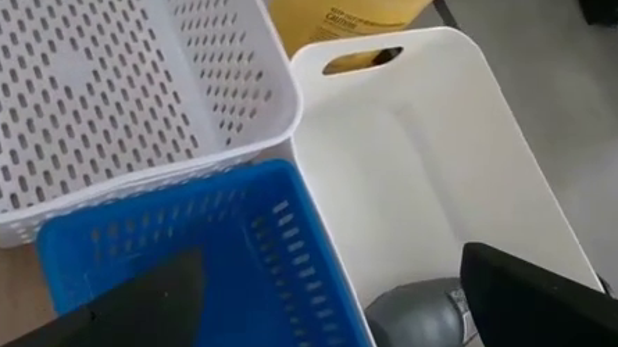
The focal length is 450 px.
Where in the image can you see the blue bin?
(211, 296)

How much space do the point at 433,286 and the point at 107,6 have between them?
25.9 cm

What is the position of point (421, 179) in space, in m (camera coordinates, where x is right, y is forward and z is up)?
(0.079, 0.319, -0.005)

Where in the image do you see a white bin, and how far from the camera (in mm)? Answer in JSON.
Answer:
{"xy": [403, 142], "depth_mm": 324}

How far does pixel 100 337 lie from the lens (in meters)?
0.061

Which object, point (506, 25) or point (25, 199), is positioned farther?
point (506, 25)

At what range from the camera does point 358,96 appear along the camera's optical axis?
0.991 ft

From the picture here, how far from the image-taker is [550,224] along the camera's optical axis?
0.882 feet

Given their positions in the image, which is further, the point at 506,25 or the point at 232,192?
the point at 506,25

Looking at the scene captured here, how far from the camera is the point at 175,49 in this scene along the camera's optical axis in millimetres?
274

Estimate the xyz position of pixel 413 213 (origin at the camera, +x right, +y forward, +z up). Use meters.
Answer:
(0.071, 0.308, -0.027)

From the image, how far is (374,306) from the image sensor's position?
259 mm

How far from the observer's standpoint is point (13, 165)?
0.706ft

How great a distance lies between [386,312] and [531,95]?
75.74 inches

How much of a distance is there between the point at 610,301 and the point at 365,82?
0.223 meters

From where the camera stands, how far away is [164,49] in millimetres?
271

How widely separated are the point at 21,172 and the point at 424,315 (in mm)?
223

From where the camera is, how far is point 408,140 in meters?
0.326

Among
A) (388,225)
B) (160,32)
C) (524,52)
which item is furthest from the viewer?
(524,52)
